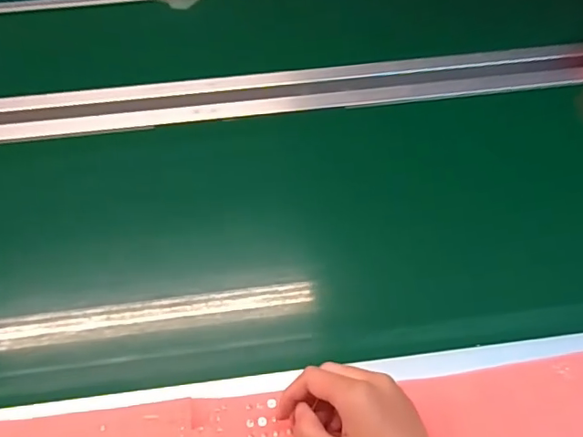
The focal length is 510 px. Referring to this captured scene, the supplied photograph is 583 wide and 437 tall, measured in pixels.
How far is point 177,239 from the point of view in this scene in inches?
41.63

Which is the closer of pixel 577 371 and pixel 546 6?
pixel 577 371

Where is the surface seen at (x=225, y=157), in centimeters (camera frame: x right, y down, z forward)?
(-13.0, -12.3, 104.4)

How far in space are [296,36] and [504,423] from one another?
4.874 ft

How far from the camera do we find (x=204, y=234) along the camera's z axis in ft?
3.541

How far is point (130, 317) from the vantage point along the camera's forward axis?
1.542ft

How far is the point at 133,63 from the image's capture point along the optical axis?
1.577 m

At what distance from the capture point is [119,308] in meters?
0.474

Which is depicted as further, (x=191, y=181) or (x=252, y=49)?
(x=252, y=49)

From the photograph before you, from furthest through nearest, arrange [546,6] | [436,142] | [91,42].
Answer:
[91,42], [546,6], [436,142]

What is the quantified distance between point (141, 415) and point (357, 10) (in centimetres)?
146.2

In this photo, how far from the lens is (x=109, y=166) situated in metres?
0.961

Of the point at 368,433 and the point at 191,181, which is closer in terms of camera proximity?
the point at 368,433

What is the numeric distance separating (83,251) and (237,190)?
311 mm

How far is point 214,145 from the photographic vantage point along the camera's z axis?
1.030 meters

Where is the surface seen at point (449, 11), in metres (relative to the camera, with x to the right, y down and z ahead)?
(0.452, -0.592, 1.431)

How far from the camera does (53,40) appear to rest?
1527 millimetres

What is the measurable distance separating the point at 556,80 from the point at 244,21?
104.5cm

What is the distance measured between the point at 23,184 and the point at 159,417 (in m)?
0.660

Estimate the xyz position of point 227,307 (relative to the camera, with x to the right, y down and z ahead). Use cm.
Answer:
(-5.6, 8.0, 46.2)

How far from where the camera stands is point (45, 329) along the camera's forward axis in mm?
459

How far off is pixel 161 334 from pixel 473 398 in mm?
260

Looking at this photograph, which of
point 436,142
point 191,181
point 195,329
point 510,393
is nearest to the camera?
point 510,393
